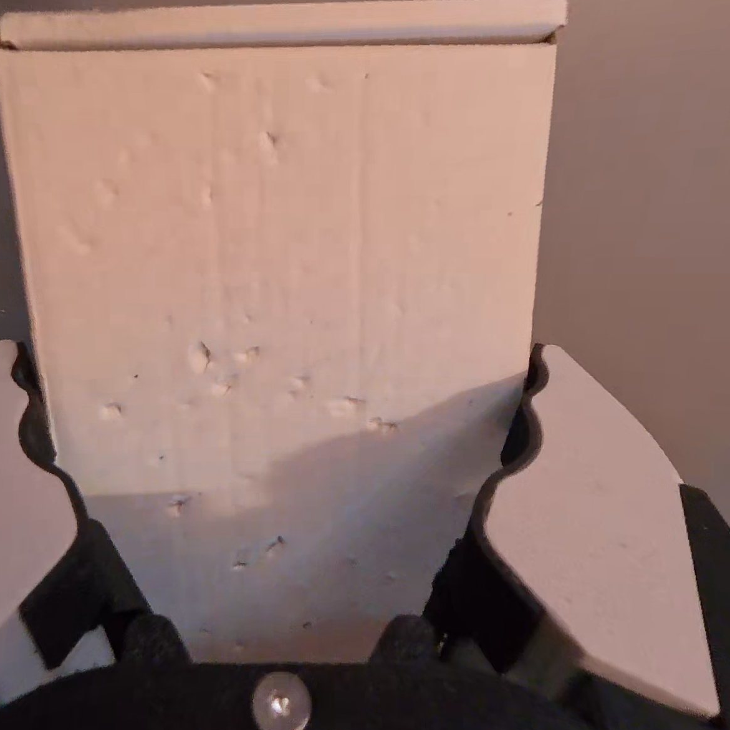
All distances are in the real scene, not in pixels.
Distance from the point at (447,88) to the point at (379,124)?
About 0.6 in
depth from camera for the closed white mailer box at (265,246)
About 3.8 in
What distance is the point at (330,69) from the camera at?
About 3.6 in
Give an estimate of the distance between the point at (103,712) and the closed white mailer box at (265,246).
About 3.1 in
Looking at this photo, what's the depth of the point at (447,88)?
About 3.8 in
